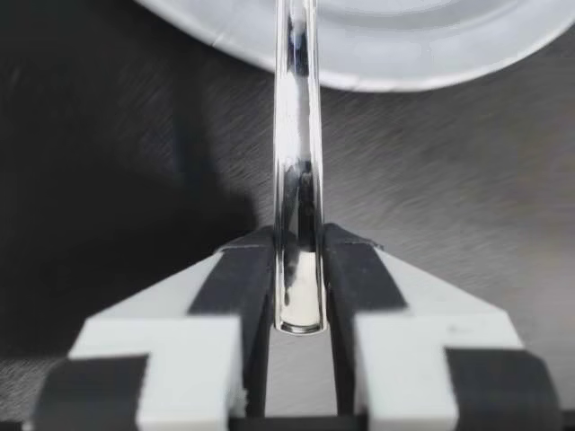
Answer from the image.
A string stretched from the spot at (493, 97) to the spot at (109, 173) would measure 5.4in.
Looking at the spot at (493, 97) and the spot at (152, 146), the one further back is the spot at (493, 97).
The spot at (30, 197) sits 6.1in from the camera.
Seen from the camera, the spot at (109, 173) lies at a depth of 6.4in.
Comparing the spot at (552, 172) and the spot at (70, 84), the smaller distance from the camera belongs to the spot at (70, 84).
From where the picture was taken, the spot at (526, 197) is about 8.8in away.
